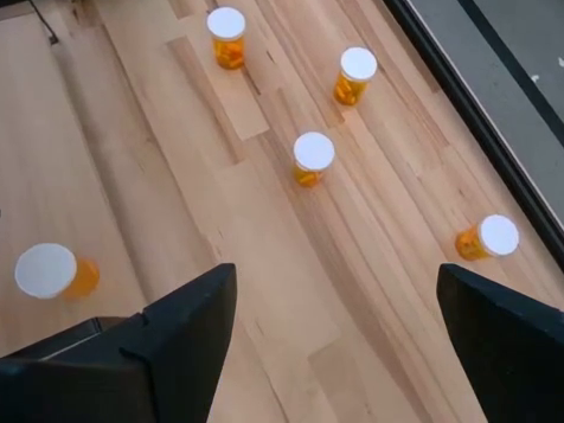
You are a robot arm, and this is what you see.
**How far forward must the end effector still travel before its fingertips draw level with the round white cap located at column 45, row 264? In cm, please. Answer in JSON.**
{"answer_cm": 18.9}

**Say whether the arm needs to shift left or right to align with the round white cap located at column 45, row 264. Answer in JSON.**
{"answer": "left"}

